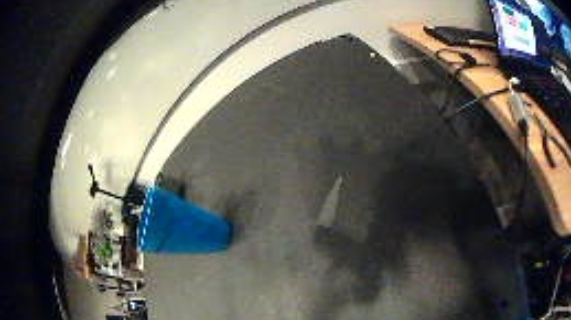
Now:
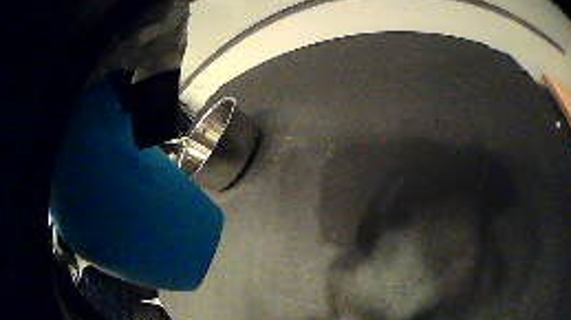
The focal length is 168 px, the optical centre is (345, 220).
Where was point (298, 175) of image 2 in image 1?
[197, 199]
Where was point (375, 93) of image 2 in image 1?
[232, 130]
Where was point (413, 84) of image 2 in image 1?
[252, 111]
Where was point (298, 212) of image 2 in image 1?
hidden
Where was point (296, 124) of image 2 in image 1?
[197, 170]
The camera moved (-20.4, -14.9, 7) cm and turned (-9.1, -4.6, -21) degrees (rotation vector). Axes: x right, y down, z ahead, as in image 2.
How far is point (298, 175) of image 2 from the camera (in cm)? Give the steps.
Match in image 1: (197, 199)
Lens distortion: too large to triangulate
Estimated depth ≈ 24.7 cm
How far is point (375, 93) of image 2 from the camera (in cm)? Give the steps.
Match in image 1: (232, 130)
Lens distortion: too large to triangulate
Estimated depth ≈ 24.6 cm
